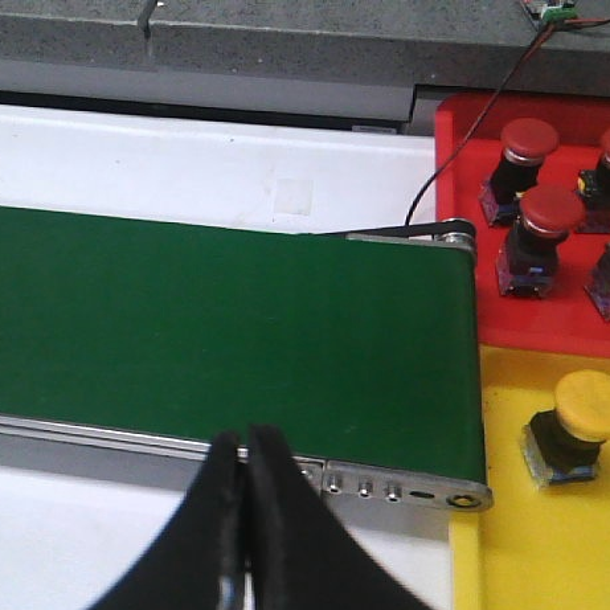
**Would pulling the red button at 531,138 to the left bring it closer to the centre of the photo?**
yes

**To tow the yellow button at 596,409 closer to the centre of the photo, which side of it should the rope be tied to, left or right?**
left

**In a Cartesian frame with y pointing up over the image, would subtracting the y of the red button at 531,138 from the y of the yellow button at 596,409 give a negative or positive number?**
negative

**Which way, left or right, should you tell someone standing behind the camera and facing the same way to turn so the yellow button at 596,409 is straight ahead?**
right

